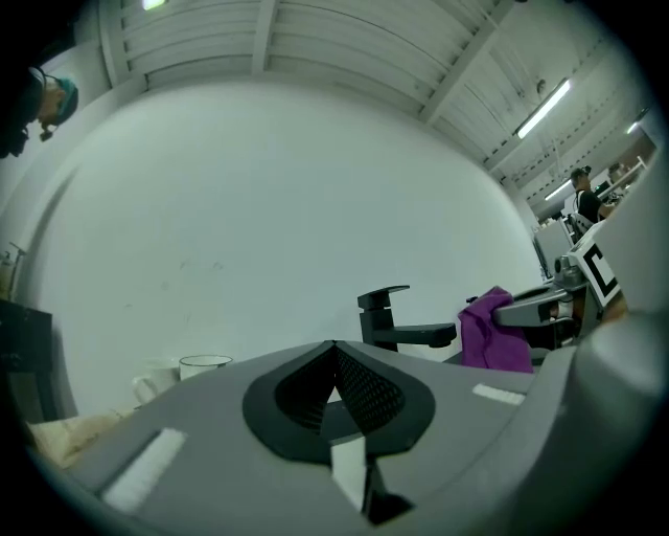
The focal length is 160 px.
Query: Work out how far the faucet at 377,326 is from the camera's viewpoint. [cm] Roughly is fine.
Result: 23
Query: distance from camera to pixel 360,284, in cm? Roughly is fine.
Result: 32
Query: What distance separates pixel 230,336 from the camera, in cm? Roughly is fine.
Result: 22
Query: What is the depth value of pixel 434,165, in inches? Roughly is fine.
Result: 29
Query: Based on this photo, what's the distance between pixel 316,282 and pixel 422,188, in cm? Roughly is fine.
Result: 58
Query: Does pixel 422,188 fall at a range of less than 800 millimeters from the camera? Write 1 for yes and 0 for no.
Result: 1
